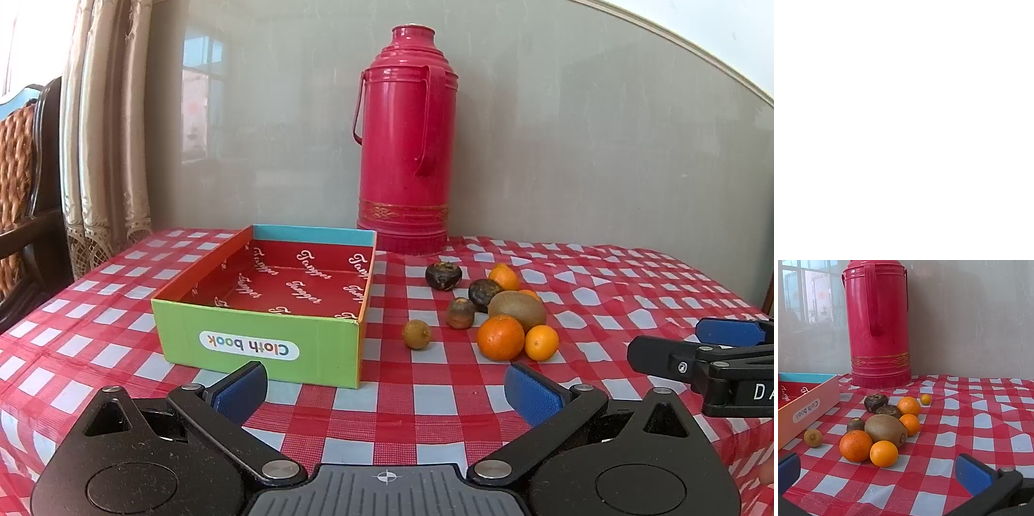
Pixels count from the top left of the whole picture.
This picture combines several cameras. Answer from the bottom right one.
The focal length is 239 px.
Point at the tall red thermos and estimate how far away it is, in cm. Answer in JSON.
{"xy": [878, 309], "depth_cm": 48.0}
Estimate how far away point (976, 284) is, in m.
0.529
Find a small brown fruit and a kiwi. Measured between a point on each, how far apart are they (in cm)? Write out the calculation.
Small brown fruit: pixel (813, 437), depth ~ 32.3 cm
Kiwi: pixel (885, 428), depth ~ 29.7 cm
Offset in the image plane ~ 10.1 cm
Depth offset = 32.3 - 29.7 = 2.6 cm
Total distance = sqrt(offset in the image plane**2 + depth offset**2) = sqrt(10.1**2 + 2.6**2) = 10.4 cm
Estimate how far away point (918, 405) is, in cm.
38.5
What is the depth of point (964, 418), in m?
0.381
